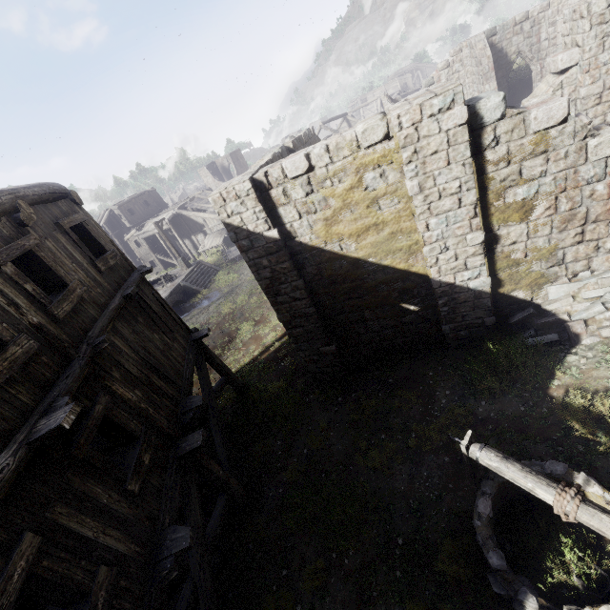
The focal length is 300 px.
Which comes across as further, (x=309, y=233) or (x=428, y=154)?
(x=309, y=233)

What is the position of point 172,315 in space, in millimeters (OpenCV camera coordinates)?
(-4396, 365, 10156)

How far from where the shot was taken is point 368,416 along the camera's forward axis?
9.17 m

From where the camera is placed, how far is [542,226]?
712 centimetres

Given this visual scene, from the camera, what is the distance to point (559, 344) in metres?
7.33

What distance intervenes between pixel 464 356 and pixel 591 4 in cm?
991

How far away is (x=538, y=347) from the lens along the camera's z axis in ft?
24.1

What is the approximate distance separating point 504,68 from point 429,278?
20.9m

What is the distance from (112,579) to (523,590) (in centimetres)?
555

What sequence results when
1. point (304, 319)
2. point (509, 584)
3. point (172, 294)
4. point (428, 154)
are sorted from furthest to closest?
point (172, 294) → point (304, 319) → point (428, 154) → point (509, 584)

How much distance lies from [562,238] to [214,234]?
32602 millimetres

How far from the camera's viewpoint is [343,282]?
8898 mm

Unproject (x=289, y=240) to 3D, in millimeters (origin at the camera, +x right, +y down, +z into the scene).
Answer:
(-436, -1783, 8453)

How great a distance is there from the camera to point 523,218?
7.04m

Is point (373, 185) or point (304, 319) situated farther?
point (304, 319)

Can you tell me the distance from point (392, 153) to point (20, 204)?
778 cm

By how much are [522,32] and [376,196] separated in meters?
21.6

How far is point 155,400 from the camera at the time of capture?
7008 mm

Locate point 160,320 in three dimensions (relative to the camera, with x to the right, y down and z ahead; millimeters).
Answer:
(-4398, 479, 9289)

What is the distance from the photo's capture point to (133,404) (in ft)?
20.6

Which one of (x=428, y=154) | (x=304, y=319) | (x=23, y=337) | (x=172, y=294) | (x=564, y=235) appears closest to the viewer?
(x=23, y=337)

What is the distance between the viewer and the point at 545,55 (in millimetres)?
19156
